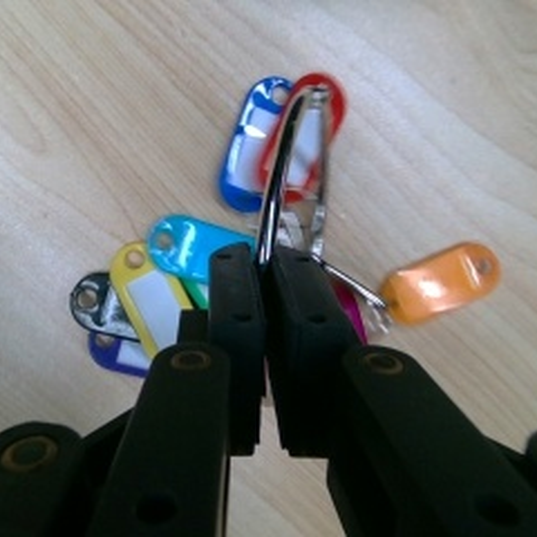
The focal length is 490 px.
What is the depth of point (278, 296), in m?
0.091
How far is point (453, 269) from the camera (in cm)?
19.1
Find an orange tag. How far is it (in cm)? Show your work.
Pixel: (450, 278)
Edge pixels: (389, 305), (496, 260)
Span in pixels = √((496 − 389)² + (305 − 260)²) = 116 px
Actual span ≈ 4.7 cm
Distance from the camera = focal length × actual span / span in pixels = 490 × 4.7 / 116 = 19.9 cm
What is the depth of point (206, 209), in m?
0.176
